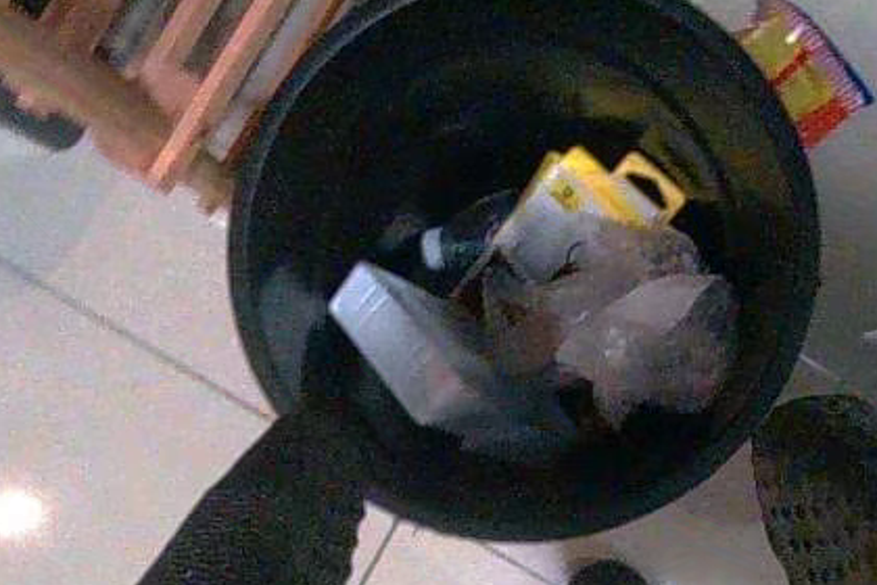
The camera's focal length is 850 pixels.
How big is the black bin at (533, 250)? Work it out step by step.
True size ≈ 27.1 cm
Edges: (315, 45), (740, 444)
Apparent size = sqrt((740 - 315)^2 + (444 - 45)^2) = 583 px
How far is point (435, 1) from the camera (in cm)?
40.2
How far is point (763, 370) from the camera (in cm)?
39.2
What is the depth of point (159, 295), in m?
0.635
